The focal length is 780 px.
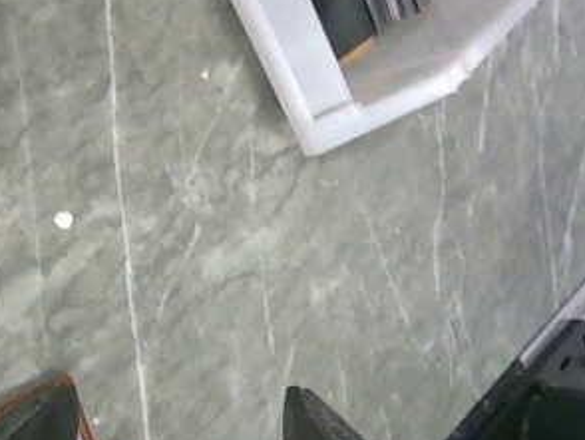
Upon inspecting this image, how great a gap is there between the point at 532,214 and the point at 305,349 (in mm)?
241

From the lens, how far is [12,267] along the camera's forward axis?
0.277 m

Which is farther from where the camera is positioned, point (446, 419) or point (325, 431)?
point (446, 419)

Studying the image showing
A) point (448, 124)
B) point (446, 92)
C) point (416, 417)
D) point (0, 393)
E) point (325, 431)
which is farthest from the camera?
point (448, 124)

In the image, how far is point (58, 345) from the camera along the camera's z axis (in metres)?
0.287

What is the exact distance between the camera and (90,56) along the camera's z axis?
1.011 ft

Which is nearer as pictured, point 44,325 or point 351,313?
point 44,325

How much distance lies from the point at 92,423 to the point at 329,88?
0.564 feet

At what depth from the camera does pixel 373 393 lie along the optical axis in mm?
420

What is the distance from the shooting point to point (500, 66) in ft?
1.750

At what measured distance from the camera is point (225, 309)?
350mm

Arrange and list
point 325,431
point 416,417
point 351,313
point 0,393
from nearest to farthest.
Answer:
point 325,431
point 0,393
point 351,313
point 416,417

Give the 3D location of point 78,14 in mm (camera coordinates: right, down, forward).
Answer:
(-83, -79, 306)

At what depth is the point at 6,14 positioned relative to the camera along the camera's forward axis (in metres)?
0.284

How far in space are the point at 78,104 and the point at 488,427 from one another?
1.068 ft

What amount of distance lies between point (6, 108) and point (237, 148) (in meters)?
0.113

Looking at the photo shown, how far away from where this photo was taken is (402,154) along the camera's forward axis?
0.453m

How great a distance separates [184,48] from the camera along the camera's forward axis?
1.126ft

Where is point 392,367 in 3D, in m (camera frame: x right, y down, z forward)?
(0.055, 0.082, 0.435)

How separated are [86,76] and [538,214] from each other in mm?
362

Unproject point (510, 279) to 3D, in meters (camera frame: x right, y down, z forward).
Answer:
(0.142, 0.041, 0.530)

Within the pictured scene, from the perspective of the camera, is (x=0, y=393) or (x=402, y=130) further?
(x=402, y=130)

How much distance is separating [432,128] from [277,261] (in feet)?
0.499
